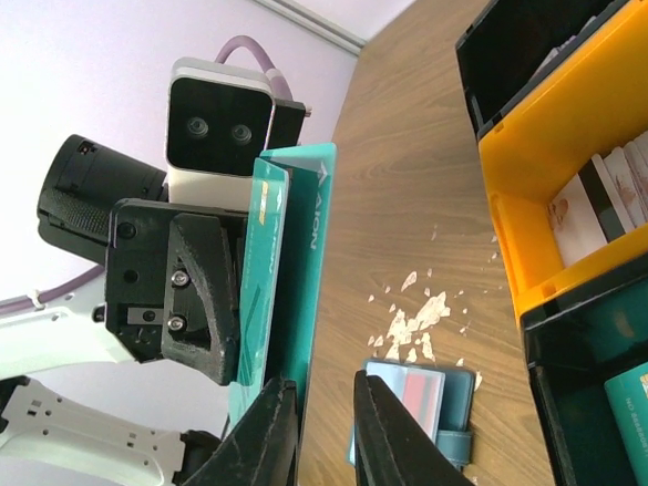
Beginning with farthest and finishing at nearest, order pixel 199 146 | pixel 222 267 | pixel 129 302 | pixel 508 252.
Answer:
pixel 508 252
pixel 129 302
pixel 199 146
pixel 222 267

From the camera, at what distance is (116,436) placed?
0.462 m

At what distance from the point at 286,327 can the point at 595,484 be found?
18.1 centimetres

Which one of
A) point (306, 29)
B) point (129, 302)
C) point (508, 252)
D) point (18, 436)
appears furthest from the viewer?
point (306, 29)

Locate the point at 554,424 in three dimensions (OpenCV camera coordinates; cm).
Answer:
(11.1, 8.8, 20.5)

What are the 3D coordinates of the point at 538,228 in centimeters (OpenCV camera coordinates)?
(14.1, -0.9, 28.3)

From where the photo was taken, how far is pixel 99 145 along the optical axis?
264 mm

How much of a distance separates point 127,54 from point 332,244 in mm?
495

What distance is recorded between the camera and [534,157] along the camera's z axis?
267 millimetres

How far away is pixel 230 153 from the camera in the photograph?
18.9cm

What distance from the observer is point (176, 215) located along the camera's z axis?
0.607 ft

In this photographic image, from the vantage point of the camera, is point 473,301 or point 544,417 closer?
point 544,417

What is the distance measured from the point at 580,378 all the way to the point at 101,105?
0.799 meters

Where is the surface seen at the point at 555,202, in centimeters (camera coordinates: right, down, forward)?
(15.6, -2.7, 28.9)

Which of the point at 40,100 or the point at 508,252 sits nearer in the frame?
the point at 508,252

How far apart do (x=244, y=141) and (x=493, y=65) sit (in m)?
0.257

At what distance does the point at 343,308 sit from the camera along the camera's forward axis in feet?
1.836

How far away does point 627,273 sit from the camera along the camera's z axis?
163 mm

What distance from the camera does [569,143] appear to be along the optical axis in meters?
0.256

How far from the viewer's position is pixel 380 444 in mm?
65

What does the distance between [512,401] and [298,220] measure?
255mm

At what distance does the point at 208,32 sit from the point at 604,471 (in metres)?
0.857

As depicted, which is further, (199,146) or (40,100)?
(40,100)
